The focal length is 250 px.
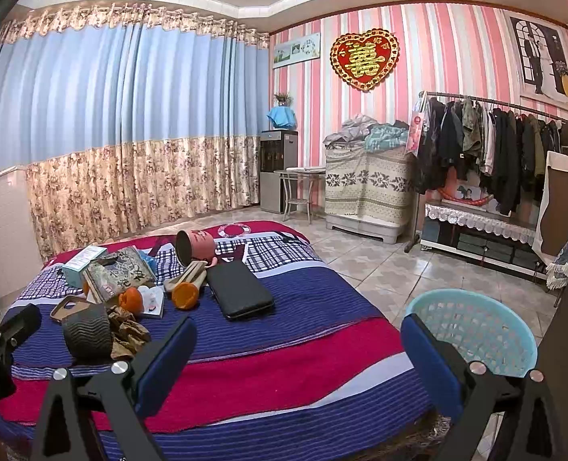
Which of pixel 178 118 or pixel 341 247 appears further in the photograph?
pixel 178 118

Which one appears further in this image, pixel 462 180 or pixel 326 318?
pixel 462 180

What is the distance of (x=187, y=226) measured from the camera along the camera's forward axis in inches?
99.79

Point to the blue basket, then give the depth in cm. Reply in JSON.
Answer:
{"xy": [493, 321], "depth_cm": 32.0}

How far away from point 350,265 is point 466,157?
124.5 centimetres

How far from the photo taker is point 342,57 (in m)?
2.290

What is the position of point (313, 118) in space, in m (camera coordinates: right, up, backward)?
(0.344, 1.358, -2.782)

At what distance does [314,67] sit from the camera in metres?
2.558

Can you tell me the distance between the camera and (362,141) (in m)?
1.974

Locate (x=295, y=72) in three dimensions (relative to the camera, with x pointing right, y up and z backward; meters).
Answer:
(0.122, 2.057, -2.755)

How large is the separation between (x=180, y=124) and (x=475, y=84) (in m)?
3.017

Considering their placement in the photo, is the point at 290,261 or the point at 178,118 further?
the point at 178,118

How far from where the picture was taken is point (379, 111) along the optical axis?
221.4cm

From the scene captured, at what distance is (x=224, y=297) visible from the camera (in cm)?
37.1

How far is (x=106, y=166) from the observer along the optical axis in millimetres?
1898

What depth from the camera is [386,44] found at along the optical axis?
6.251ft

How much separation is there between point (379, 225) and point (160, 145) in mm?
2315

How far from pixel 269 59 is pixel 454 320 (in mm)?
3718
